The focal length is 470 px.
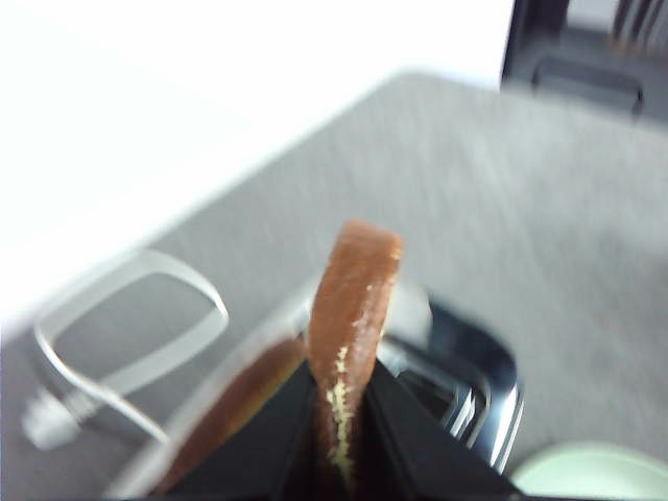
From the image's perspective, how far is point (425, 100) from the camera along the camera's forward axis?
0.922m

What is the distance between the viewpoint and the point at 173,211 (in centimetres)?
68.6

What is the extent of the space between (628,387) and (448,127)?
528 millimetres

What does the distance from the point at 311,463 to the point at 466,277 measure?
0.511 metres

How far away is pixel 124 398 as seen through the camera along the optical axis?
0.477 meters

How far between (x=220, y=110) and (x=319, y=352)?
64.2cm

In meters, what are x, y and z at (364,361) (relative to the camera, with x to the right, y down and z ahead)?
(0.005, 0.022, 0.096)

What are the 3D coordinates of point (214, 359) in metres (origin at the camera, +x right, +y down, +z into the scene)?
(-0.137, 0.117, 0.510)

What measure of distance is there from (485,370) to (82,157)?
1.603 ft

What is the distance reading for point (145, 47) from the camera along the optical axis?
542 mm

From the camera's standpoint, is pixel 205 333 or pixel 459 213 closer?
pixel 205 333

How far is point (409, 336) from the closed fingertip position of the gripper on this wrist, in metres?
0.176

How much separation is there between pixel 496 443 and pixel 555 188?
1.827 ft

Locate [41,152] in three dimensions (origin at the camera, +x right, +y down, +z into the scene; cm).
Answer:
(-31.2, -10.2, 49.5)

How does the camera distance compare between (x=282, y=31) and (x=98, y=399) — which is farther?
(x=282, y=31)

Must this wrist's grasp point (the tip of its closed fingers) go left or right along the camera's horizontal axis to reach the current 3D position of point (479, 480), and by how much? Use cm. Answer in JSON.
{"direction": "right", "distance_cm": 1.9}

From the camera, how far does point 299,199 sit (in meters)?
0.710

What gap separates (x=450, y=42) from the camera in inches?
47.35

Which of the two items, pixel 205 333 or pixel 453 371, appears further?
pixel 205 333

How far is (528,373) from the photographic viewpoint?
48.6 cm

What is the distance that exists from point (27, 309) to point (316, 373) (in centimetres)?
58.5

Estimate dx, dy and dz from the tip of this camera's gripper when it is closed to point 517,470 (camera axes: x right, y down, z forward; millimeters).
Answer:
(152, 162, 293)

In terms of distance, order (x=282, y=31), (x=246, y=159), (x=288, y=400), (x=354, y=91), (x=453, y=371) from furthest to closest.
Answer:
(x=354, y=91) → (x=246, y=159) → (x=282, y=31) → (x=453, y=371) → (x=288, y=400)

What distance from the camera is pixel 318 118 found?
0.879m

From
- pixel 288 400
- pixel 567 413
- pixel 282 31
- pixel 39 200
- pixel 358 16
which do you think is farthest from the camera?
pixel 358 16

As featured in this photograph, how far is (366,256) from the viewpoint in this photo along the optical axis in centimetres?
10.9

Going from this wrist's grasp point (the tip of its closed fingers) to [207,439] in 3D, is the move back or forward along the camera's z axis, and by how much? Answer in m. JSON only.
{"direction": "forward", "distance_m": 0.089}
